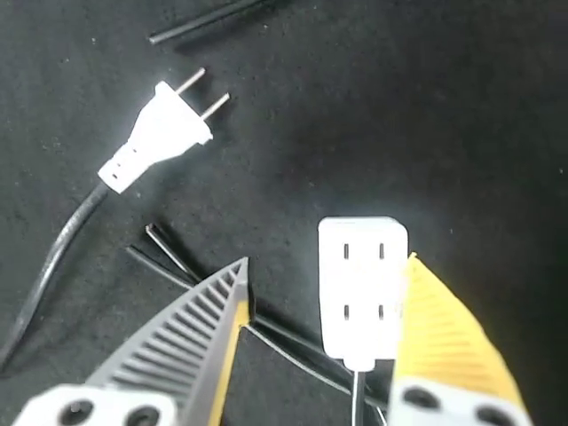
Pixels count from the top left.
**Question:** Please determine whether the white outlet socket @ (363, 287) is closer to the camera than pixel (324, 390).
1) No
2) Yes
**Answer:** 2)

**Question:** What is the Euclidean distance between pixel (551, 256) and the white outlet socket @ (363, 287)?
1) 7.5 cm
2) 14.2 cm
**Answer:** 1)

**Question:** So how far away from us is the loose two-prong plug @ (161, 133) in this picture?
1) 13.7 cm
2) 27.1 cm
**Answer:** 1)

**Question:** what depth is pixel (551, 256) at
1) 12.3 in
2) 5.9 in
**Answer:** 2)

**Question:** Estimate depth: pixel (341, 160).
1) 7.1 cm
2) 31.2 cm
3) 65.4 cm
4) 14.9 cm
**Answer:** 4)

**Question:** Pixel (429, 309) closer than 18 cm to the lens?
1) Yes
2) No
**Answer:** 1)

